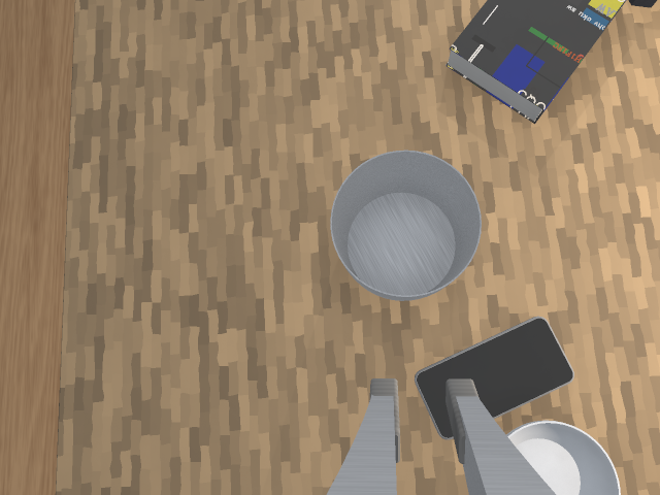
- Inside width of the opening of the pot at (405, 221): 12.6 cm
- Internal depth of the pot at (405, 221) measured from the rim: 10.3 cm
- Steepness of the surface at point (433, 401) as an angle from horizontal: 0 deg
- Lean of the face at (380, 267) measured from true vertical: 90 deg
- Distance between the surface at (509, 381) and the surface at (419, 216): 19.0 cm
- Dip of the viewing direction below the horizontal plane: 78 deg
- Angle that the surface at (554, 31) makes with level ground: 0 deg
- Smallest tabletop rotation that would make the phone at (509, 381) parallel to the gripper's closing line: 25 deg
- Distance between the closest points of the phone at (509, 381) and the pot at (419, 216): 6.5 cm
